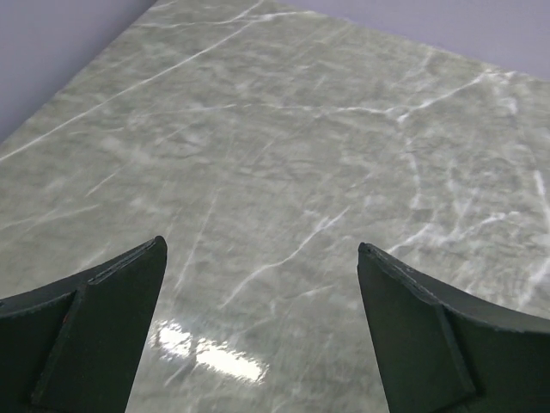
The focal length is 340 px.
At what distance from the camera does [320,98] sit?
1.149 ft

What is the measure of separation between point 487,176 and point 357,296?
18.8 cm

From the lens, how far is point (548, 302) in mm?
256

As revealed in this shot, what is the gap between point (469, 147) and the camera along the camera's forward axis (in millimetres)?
336

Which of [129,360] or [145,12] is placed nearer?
[129,360]

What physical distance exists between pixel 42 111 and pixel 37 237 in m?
0.132

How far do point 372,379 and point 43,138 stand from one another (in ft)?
1.048

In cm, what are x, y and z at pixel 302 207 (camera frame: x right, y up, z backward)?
(2.4, 0.1, -27.7)

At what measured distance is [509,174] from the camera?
32.3 centimetres

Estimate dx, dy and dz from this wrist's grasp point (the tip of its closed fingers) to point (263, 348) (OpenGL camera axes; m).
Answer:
(-0.001, -0.073, -0.067)

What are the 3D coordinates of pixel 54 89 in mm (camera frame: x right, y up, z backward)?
(-215, 117, -327)

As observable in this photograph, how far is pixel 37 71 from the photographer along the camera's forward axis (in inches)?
12.14

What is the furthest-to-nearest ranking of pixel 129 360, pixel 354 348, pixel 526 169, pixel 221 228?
pixel 526 169 → pixel 221 228 → pixel 354 348 → pixel 129 360

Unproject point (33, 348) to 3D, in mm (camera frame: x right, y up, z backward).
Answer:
(-50, -29, -69)

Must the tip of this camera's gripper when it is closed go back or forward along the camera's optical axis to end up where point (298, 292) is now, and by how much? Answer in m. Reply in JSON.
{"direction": "forward", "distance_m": 0.090}

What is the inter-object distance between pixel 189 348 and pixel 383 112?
288mm

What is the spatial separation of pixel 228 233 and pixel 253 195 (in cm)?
4.0

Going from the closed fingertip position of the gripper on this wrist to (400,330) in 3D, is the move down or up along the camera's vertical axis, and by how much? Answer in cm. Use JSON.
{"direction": "down", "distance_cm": 1.8}

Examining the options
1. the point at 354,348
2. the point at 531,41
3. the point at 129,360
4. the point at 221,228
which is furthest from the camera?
the point at 531,41

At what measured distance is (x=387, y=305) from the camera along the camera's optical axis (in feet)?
0.360

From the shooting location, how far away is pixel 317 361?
0.216 meters

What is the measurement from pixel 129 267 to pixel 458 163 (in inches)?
12.46

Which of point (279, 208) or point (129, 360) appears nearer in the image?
point (129, 360)

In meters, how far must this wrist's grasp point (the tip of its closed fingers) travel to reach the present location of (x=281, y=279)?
0.100

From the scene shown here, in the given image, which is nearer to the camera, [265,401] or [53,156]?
[265,401]

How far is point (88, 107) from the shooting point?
0.310 meters

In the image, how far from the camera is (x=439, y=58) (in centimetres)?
41.3
